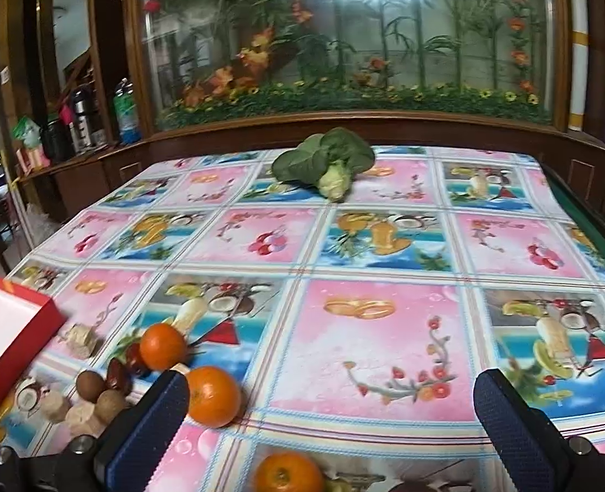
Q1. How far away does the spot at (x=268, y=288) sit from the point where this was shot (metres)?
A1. About 0.286 m from the camera.

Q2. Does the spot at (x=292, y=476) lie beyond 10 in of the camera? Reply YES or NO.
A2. NO

